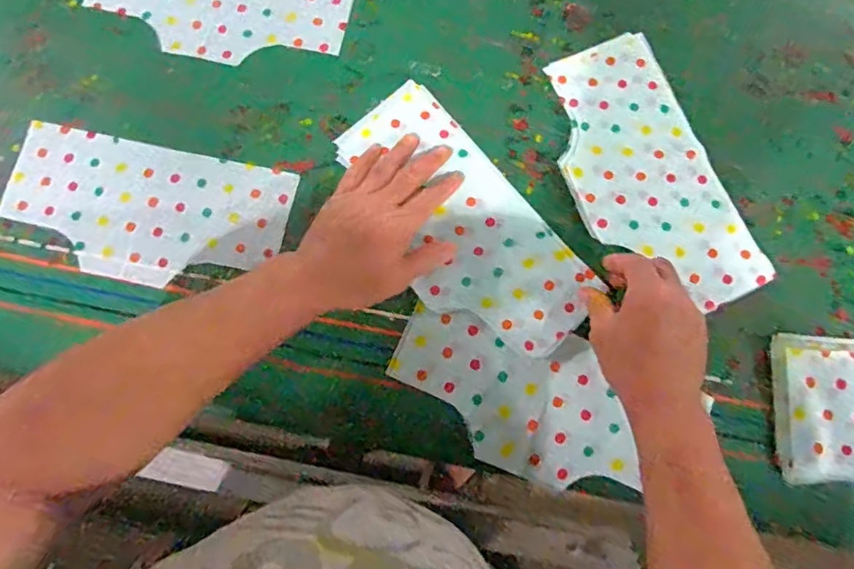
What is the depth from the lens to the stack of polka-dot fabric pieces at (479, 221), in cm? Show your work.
Opposite edges: (357, 122), (558, 344)
True span across the view ≈ 29.7 cm
Span in the image = √((558 − 357)² + (344 − 122)²) = 299 px
Focal length ≈ 560 px
Distance from the camera = focal length × true span ÷ span in the image = 560 × 29.7 ÷ 299 = 55.6 cm
